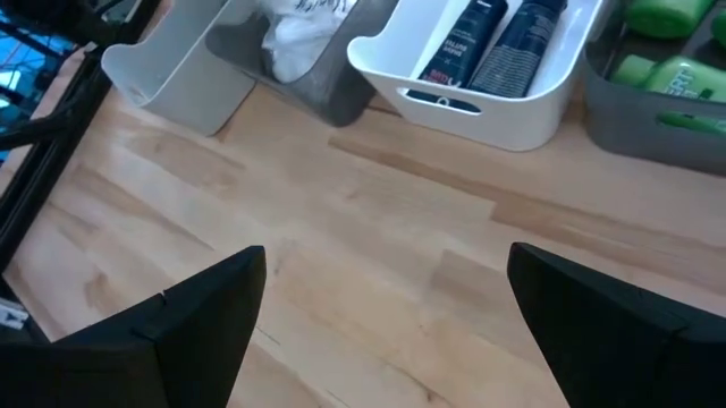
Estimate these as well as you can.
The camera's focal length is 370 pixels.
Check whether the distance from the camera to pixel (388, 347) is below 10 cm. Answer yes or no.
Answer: No
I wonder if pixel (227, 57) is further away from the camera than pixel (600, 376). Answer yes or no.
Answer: Yes
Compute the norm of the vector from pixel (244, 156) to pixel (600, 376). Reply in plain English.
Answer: distance from pixel (244, 156) to pixel (600, 376) is roughly 35.3 cm
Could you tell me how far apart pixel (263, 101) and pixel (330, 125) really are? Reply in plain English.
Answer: Measured in 3D, the distance from pixel (263, 101) to pixel (330, 125) is 9.7 cm.
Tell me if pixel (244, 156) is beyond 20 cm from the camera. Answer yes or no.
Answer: Yes
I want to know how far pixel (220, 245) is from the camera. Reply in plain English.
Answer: Pixel (220, 245) appears at a camera distance of 35.2 cm.
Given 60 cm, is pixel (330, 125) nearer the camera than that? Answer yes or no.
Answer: Yes
